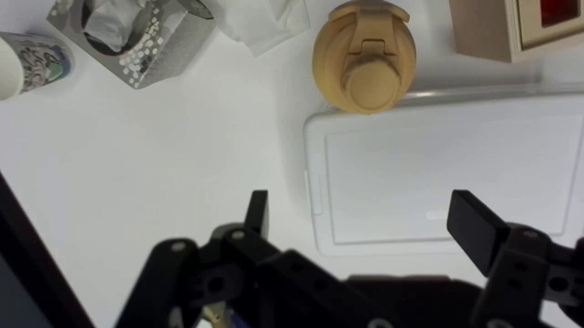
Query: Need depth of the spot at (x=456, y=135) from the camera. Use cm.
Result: Close to 39 cm.
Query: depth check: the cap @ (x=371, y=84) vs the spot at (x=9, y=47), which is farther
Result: My answer is the spot at (x=9, y=47).
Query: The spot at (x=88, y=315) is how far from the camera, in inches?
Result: I'd estimate 27 in.
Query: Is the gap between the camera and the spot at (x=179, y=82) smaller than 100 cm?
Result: yep
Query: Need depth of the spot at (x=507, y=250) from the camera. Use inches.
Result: The depth is 4 in.
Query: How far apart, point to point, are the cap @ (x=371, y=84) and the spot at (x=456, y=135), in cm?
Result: Estimated: 21 cm.
